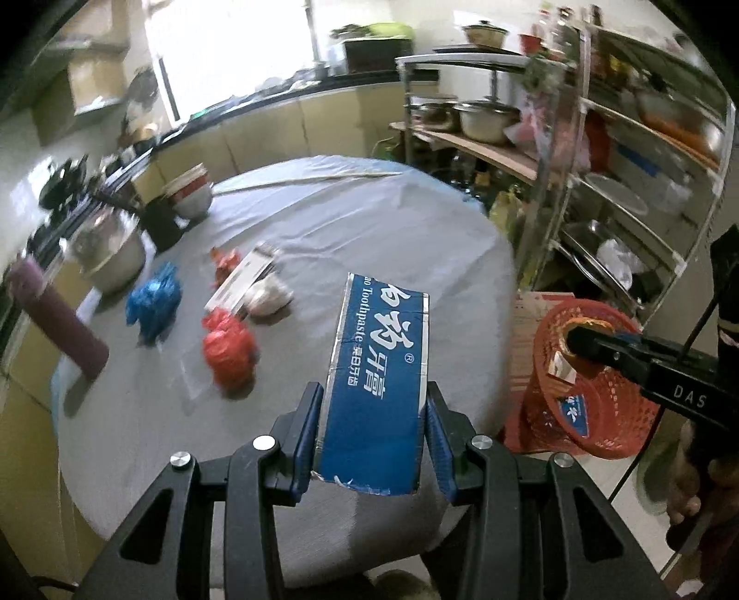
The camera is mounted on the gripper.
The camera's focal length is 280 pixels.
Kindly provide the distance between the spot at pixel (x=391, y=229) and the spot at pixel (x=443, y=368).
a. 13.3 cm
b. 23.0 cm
b.
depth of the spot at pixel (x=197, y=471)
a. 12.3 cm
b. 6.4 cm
b.
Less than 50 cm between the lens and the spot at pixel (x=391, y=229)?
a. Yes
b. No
a.
